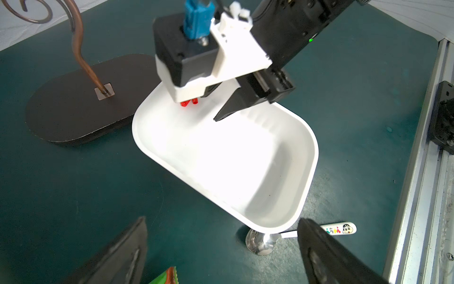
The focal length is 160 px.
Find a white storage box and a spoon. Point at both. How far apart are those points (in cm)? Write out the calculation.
White storage box: pixel (245, 159), depth ≈ 27.1 cm
Spoon: pixel (260, 243), depth ≈ 21.1 cm
Gap across the image ≈ 9.8 cm
Depth gap = 27.1 − 21.1 = 6.0 cm
Total distance = √(gap across the image² + depth gap²) = √(9.8² + 6.0²) = 11.5 cm
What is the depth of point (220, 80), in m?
0.110
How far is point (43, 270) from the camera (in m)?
0.191
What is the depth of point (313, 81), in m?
0.360
